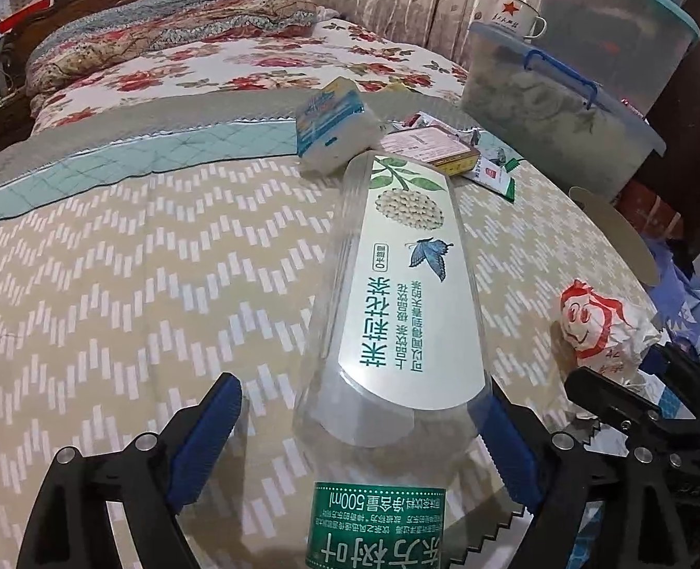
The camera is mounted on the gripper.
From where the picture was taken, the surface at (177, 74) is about 62 centimetres away.
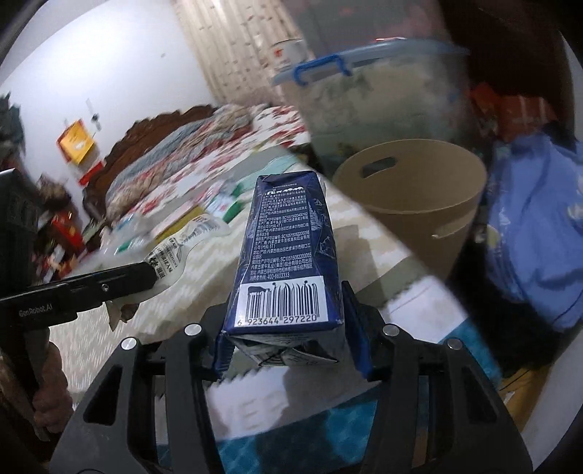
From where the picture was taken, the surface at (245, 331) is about 7 centimetres away.
